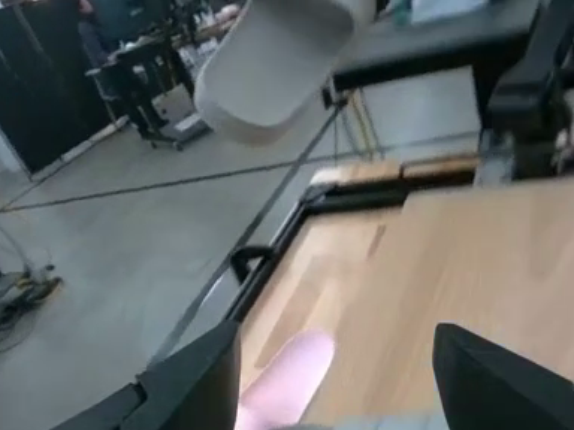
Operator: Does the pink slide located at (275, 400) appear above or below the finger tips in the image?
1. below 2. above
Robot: 1
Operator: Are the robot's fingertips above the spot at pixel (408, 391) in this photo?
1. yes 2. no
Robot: 1
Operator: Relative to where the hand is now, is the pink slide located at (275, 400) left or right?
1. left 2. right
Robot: 1
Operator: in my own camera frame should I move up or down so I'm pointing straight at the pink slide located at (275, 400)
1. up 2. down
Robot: 2
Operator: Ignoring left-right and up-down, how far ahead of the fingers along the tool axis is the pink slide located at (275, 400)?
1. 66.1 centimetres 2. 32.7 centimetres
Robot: 2
